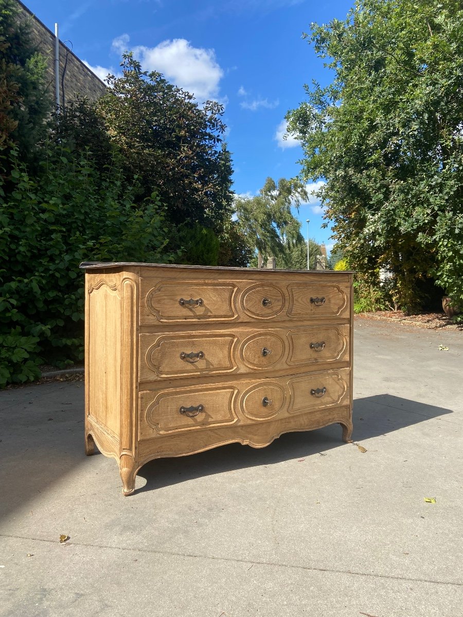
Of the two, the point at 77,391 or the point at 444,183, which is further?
the point at 444,183

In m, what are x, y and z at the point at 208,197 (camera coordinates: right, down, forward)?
(-0.59, -2.89, 10.94)

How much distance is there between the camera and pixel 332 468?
9.59 feet

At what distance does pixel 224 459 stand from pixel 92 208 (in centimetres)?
415

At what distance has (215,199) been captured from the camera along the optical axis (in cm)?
1118

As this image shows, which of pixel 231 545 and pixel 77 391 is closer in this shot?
pixel 231 545

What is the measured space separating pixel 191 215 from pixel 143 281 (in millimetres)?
8963

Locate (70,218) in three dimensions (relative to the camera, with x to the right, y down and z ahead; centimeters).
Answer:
(-214, -119, 557)

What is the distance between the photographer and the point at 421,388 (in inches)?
205

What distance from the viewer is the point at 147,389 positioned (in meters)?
2.48

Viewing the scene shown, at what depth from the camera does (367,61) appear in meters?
11.3

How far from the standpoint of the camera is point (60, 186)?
220 inches

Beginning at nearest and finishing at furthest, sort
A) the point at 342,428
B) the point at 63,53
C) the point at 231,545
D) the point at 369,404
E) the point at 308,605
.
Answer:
1. the point at 308,605
2. the point at 231,545
3. the point at 342,428
4. the point at 369,404
5. the point at 63,53

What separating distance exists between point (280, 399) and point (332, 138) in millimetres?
10609

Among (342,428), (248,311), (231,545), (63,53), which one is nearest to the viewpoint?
(231,545)

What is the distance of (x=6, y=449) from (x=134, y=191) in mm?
5035

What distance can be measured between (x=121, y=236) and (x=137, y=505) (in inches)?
163

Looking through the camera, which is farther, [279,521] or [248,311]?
[248,311]

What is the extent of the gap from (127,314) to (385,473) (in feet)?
6.54

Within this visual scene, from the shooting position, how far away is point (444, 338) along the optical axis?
32.0 feet

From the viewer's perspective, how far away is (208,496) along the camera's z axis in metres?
2.49

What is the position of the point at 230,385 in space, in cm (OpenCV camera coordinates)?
(-1, 50, 276)

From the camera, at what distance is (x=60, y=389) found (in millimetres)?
4961
